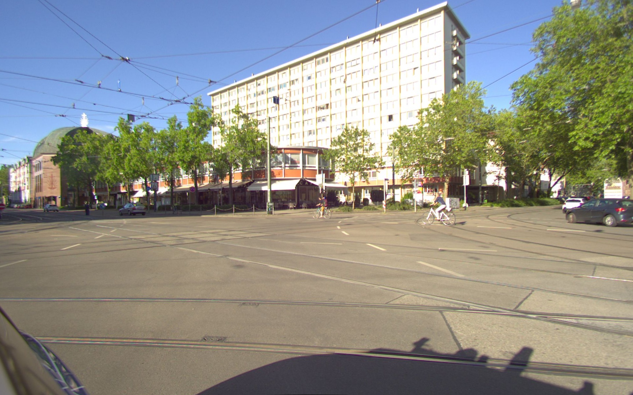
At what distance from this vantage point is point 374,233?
9915 mm

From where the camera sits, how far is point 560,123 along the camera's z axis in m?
33.7

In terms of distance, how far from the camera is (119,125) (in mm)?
63821

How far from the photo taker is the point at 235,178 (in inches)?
1804

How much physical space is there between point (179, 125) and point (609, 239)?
5398cm

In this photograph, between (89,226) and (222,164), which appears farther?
(222,164)

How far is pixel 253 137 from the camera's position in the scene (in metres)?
39.8

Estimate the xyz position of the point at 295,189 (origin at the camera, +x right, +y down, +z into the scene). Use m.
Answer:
(-2.61, -1.04, 53.99)

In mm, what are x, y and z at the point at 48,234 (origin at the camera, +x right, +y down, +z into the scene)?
(-6610, 925, 8278)

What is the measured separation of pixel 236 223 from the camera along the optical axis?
12722 millimetres

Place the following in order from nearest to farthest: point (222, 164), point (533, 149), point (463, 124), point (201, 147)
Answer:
point (201, 147)
point (222, 164)
point (463, 124)
point (533, 149)

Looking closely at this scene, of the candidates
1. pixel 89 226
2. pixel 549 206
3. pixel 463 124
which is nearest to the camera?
pixel 89 226

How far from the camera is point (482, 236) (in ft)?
31.4

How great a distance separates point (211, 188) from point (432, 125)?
1399 inches

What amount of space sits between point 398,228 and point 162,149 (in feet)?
157

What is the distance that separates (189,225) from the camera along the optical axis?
11307 millimetres

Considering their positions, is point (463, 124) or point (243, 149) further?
point (463, 124)

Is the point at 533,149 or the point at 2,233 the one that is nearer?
the point at 2,233

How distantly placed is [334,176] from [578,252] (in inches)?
1623

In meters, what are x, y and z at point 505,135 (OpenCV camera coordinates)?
(26.41, -8.07, 44.86)

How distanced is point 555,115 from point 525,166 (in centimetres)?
3619

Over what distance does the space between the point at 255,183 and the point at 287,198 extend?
5409 millimetres

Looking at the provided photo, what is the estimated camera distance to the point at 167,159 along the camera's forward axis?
60506 mm
